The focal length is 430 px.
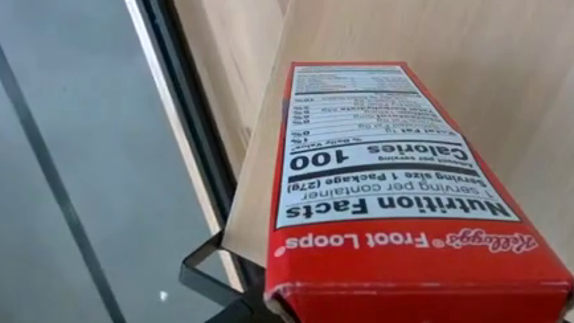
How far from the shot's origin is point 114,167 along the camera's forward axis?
62.12 inches

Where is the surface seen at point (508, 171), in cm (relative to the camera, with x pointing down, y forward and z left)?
(0.4, 15.9, -8.7)

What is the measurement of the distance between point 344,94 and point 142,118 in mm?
1448

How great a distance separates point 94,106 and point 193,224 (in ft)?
1.695

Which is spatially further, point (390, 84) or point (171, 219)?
point (171, 219)

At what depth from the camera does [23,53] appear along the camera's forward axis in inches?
62.46

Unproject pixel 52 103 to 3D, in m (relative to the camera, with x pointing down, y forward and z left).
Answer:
(-0.197, 1.605, 0.811)

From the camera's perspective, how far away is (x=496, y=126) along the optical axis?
15.7cm

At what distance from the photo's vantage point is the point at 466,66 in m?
0.156

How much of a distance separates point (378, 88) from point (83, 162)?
1683mm

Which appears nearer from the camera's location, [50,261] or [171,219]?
[171,219]

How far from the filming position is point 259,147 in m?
0.199

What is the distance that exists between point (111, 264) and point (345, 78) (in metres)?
1.786

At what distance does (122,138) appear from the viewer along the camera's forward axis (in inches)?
60.18

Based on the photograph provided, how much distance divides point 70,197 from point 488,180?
1.839 m

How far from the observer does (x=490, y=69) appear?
6.02 inches

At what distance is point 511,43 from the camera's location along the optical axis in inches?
5.83

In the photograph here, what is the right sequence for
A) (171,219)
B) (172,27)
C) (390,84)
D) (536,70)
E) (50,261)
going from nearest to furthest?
(390,84), (536,70), (172,27), (171,219), (50,261)

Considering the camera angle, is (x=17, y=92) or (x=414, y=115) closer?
(x=414, y=115)

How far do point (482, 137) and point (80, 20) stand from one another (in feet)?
5.069

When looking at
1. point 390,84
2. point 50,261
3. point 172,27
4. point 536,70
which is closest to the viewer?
point 390,84

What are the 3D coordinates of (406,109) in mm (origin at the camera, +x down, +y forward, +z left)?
(-12, 101, -29)

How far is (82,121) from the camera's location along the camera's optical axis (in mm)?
1575
